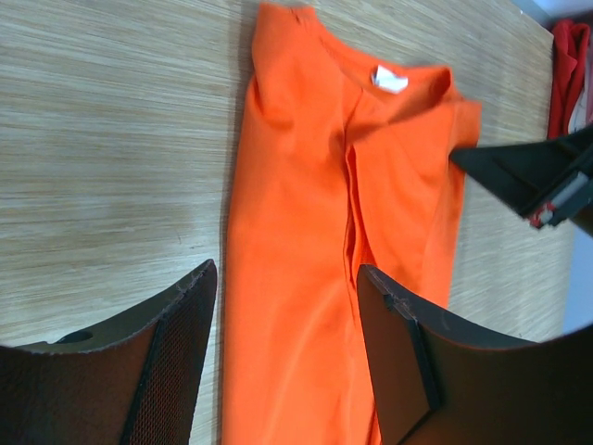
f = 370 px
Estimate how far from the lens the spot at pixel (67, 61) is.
14.7 cm

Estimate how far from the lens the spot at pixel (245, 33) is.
19.5 cm

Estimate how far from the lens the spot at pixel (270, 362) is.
22.5 cm

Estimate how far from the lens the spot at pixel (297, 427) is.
25.4 cm

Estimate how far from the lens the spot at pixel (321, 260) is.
24.0 cm

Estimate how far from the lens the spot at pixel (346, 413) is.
28.2 cm

